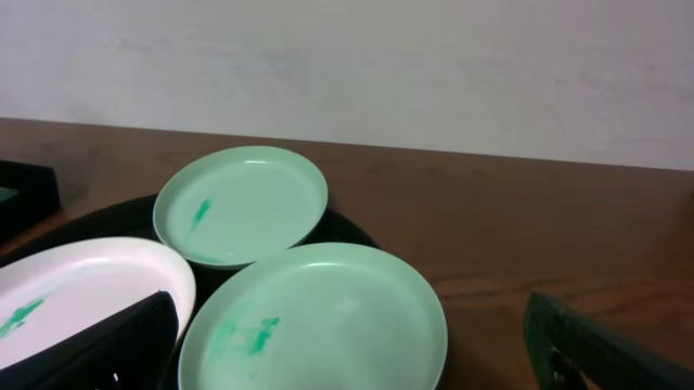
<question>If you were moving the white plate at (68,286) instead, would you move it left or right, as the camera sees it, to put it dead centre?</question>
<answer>Right</answer>
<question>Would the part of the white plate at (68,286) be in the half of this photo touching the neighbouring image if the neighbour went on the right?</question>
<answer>No</answer>
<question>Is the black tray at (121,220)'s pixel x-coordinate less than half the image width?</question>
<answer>Yes</answer>
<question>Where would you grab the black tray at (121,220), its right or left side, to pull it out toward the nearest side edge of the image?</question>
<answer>Left</answer>
